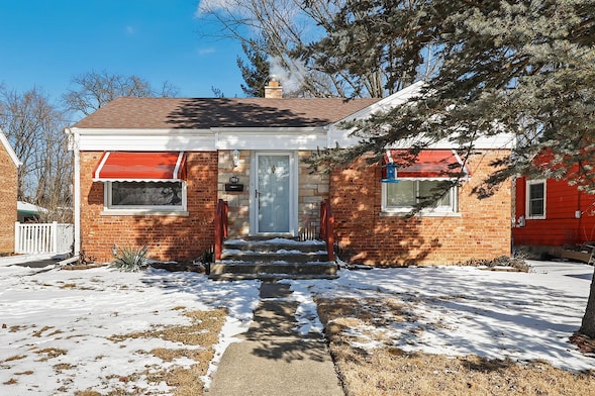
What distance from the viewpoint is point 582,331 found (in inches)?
183

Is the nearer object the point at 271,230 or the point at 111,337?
the point at 111,337

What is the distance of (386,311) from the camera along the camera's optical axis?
19.2 ft

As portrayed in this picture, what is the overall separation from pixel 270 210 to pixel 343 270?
242 cm

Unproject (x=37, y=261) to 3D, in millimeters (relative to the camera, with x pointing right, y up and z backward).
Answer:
(-7589, -1842, -11825)

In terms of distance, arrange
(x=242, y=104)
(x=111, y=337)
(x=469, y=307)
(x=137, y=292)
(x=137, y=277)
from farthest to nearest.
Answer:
(x=242, y=104)
(x=137, y=277)
(x=137, y=292)
(x=469, y=307)
(x=111, y=337)

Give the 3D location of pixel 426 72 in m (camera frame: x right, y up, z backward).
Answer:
(6.21, 6.04, -19.31)

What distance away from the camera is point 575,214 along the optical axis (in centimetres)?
1282

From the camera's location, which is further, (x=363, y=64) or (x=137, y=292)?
(x=137, y=292)

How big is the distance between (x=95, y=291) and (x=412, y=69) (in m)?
6.55

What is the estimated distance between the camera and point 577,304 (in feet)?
20.7

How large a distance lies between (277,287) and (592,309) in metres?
4.80

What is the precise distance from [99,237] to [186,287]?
4053 mm

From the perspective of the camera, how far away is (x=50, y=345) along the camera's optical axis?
438 centimetres

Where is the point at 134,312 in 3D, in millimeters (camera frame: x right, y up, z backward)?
(-2328, -1640, -5804)

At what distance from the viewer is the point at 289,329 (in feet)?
16.7

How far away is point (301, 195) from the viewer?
10164 mm

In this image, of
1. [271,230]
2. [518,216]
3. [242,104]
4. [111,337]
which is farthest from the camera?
[518,216]

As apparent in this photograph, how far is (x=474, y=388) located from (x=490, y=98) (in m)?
2.38

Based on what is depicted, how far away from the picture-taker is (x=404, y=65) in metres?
5.45

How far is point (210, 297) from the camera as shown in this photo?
679 centimetres

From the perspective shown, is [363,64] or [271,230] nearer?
[363,64]

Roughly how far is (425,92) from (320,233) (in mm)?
5307
